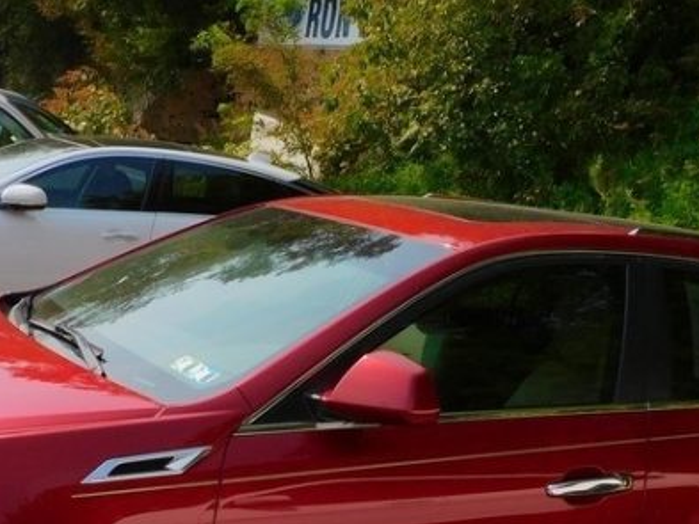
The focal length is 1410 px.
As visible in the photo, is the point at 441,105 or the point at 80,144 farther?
the point at 441,105

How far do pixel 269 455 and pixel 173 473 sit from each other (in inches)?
9.6

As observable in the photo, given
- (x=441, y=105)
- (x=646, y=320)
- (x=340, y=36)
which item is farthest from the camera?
(x=340, y=36)

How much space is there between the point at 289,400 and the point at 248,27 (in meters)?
14.6

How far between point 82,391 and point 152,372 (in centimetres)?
22

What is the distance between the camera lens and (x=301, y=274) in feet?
13.2

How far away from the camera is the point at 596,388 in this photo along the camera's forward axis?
3912mm

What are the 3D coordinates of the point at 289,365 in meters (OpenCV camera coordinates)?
(-0.15, 0.26, 3.47)

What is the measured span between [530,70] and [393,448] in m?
9.87

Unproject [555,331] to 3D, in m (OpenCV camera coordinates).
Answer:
(0.57, 0.19, 3.94)

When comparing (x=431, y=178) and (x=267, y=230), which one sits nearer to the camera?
(x=267, y=230)

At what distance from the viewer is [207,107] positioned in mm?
22787

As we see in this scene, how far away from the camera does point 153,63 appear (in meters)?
23.0

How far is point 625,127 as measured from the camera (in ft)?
43.9

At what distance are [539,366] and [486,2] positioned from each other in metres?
9.26

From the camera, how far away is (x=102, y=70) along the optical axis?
78.2 ft

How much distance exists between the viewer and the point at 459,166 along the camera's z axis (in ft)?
43.8

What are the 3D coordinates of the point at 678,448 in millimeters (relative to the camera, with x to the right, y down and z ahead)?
(914, 521, 3925)

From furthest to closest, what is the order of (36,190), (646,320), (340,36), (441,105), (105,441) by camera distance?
1. (340,36)
2. (441,105)
3. (36,190)
4. (646,320)
5. (105,441)

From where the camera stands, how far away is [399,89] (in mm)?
13364

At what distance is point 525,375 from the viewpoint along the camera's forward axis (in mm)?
3836

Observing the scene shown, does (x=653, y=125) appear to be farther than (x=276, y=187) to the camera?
Yes

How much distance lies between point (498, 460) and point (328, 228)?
103cm
